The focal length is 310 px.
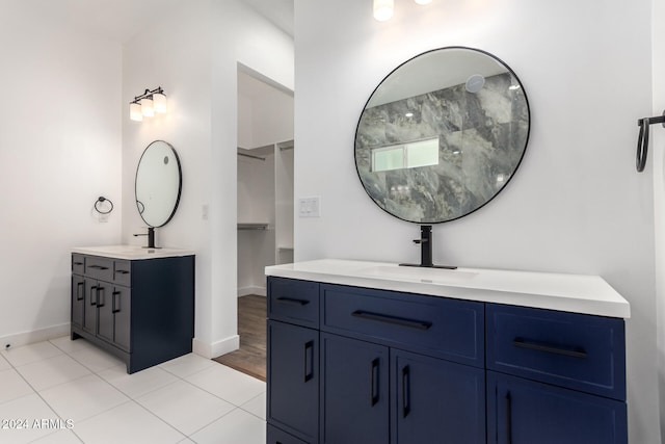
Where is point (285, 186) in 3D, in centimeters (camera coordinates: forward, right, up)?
(418, -64, 48)

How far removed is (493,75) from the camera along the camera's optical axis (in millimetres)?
1417

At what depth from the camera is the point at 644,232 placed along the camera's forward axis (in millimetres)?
1146

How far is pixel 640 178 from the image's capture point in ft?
3.79

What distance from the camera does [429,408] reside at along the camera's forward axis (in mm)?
1022

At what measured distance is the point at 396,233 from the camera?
1.69m

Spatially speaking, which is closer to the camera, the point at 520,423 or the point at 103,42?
the point at 520,423

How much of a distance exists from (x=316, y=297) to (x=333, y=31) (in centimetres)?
164

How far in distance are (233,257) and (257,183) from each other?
2244 millimetres

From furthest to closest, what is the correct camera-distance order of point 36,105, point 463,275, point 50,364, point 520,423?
1. point 36,105
2. point 50,364
3. point 463,275
4. point 520,423

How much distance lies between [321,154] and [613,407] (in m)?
1.69

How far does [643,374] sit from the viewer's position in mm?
1129

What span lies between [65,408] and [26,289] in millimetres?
1724

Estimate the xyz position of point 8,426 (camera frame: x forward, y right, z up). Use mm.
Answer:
(1660, -1732, -1095)

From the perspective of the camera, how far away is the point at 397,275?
1343mm

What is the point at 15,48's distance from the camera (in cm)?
284

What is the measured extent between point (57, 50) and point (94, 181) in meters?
1.31

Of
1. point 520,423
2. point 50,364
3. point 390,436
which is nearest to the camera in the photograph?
point 520,423

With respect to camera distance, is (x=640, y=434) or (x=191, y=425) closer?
(x=640, y=434)

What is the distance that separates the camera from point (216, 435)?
1.61m

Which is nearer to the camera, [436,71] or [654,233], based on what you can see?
[654,233]

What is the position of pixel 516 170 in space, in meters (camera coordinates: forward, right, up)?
(1.37, 0.81, 0.23)

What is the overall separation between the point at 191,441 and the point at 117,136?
130 inches
